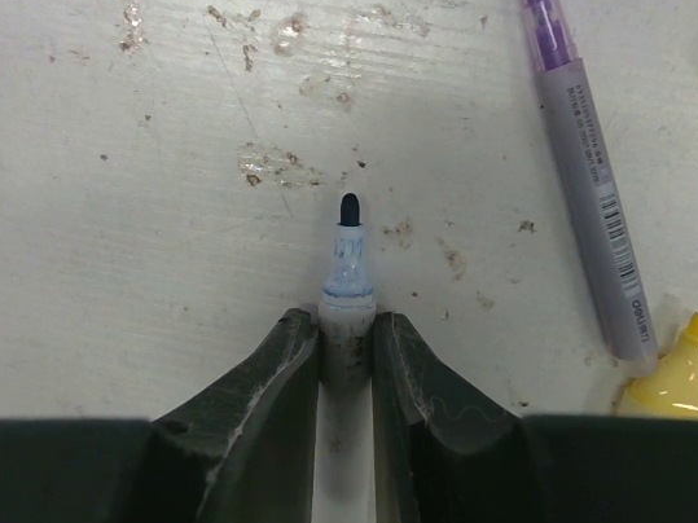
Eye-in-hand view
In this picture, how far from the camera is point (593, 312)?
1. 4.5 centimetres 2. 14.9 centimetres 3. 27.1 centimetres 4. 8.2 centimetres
2
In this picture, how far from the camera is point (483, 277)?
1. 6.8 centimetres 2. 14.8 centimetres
2
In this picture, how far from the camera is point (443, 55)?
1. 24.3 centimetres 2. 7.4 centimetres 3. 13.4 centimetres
3
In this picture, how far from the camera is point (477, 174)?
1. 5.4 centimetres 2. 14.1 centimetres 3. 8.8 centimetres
2
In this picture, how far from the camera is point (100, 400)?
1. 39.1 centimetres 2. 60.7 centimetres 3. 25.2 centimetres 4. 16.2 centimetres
4
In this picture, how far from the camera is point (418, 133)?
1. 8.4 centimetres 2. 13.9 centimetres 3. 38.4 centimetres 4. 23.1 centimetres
2
